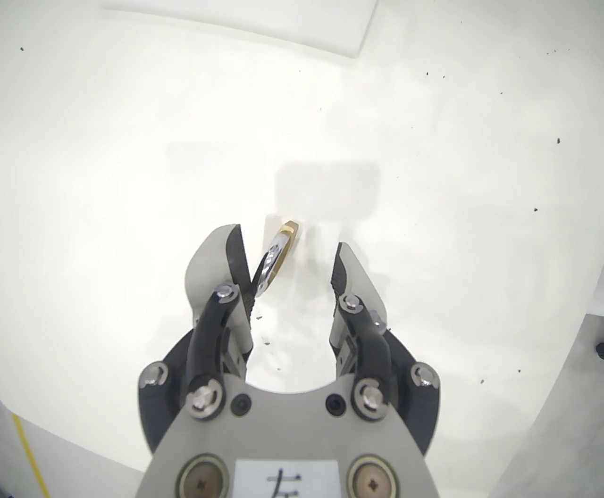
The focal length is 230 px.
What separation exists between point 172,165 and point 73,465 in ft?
1.44

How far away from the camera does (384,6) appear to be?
13.3 cm

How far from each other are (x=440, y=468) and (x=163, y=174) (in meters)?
0.38

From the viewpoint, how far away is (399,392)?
0.07 metres

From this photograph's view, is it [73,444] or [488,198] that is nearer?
[488,198]

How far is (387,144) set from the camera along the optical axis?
15.2 cm

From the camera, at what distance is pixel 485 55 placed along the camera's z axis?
13.4cm

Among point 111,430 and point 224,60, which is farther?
point 111,430

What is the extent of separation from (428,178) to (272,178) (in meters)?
0.11

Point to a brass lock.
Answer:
(276,252)

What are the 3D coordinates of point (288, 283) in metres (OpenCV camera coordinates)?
(-0.004, 0.027, 0.179)

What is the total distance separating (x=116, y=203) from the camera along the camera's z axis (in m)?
0.18

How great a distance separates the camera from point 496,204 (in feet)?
0.51

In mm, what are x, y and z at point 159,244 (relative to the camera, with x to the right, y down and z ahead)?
(-109, -4, 182)

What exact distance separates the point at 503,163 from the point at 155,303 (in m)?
0.29

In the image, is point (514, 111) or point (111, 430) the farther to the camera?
point (111, 430)

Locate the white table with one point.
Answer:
[447, 141]

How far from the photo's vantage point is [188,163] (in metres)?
0.17

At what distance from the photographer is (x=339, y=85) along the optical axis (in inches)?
5.75
